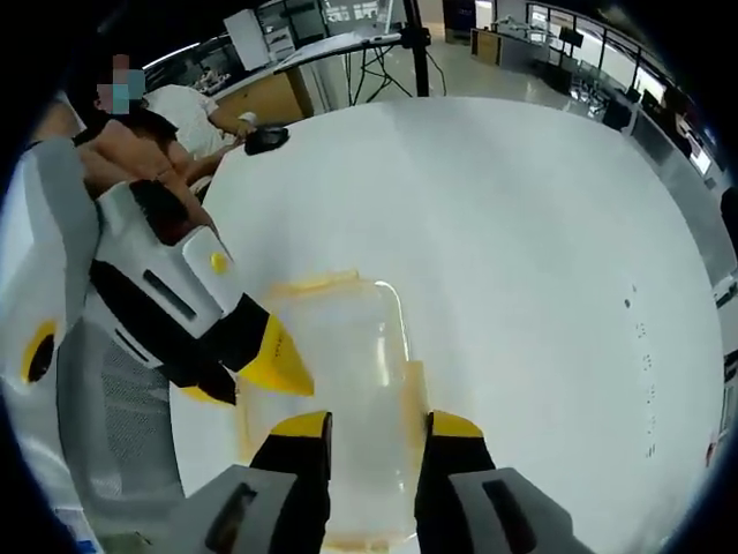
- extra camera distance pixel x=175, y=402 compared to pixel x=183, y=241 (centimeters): 15.5
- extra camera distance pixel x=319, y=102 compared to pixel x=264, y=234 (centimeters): 108.9
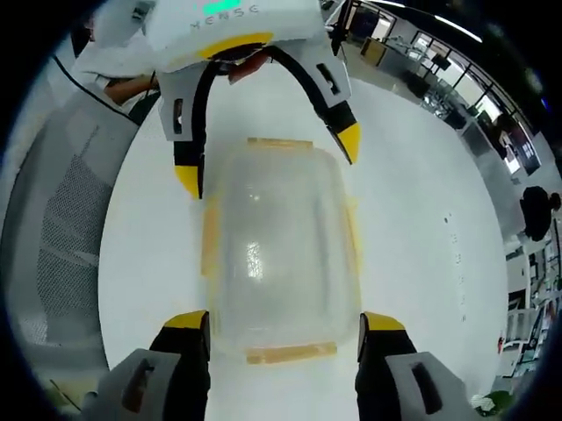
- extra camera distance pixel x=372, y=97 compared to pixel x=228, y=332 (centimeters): 21.9
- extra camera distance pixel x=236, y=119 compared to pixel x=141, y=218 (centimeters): 7.6
